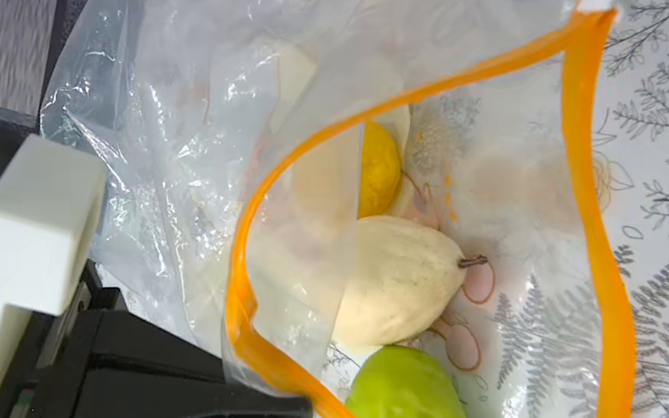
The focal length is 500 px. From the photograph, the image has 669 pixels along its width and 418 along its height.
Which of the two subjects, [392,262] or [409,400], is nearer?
[409,400]

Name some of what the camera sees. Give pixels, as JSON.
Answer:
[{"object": "bag", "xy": [187, 42]}]

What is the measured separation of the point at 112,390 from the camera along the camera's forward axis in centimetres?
15.1

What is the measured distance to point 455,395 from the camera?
0.915 feet

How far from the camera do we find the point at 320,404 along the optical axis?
0.594 ft

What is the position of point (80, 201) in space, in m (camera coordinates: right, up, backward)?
(-0.060, 0.002, -0.113)

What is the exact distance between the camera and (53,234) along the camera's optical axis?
10.6cm

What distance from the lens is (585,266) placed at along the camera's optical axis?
0.857 ft

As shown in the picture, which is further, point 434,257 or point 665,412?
point 434,257

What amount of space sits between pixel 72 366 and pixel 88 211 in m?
0.065

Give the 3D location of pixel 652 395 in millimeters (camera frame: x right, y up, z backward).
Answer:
(141, -78, -234)

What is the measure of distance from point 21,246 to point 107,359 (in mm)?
66

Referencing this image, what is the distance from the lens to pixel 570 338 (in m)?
0.260

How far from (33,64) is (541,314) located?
677mm

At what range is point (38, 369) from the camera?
0.491 ft

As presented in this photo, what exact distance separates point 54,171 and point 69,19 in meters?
0.674

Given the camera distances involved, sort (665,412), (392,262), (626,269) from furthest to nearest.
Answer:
(392,262)
(626,269)
(665,412)

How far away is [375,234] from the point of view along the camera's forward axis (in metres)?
0.293
